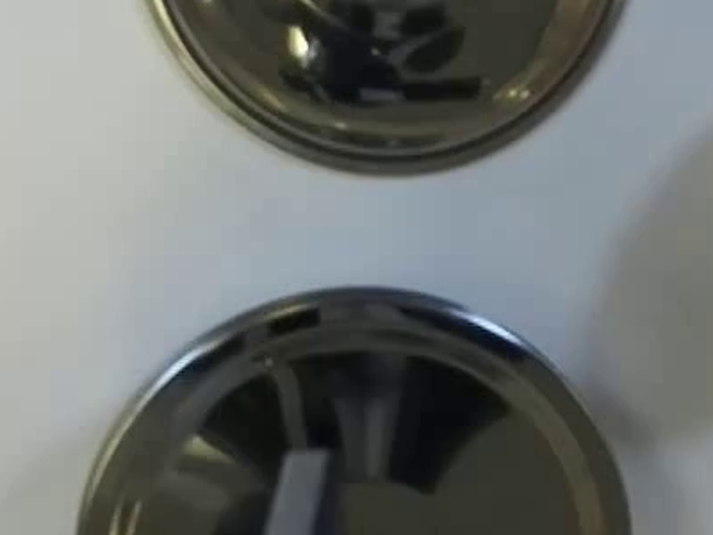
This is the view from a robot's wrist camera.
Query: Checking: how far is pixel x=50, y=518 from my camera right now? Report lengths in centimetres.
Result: Around 25.3 centimetres.
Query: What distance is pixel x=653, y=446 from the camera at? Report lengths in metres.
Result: Somewhere near 0.260 metres.
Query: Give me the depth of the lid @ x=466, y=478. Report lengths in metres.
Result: Maybe 0.233 metres.
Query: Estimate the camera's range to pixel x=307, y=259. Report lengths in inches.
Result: Roughly 9.9 inches from the viewpoint.
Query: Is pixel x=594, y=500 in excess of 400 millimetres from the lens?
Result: No.
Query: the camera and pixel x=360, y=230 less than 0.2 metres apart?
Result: No.
